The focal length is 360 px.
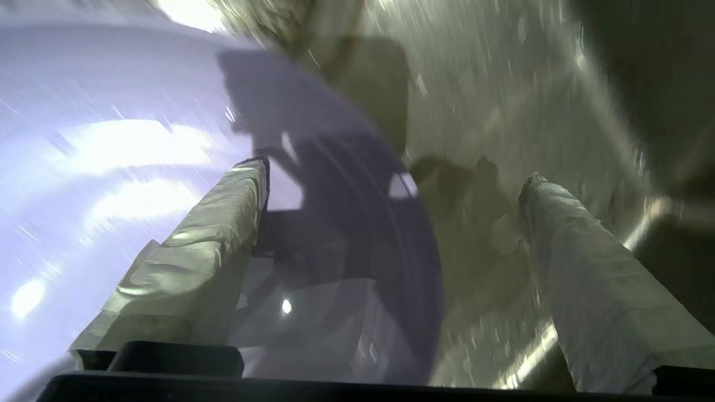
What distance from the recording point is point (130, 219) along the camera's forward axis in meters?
0.128

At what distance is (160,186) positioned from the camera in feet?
0.420

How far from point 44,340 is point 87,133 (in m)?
0.074

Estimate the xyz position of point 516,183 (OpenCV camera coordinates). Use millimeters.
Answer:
(79, -9, 179)

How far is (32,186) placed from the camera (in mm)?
116

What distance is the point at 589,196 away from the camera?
19.7 centimetres

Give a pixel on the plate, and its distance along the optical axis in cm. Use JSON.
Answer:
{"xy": [112, 167], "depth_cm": 12.2}

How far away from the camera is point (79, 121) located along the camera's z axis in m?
0.116

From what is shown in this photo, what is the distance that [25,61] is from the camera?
0.354 feet

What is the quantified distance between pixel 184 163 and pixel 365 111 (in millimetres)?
72

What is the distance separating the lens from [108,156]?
0.396 feet

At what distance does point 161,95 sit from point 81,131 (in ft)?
0.092

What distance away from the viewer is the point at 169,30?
0.118m

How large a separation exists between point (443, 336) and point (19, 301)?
172 mm

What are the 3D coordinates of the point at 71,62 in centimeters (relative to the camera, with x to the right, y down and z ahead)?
(-9.1, -4.4, 11.2)
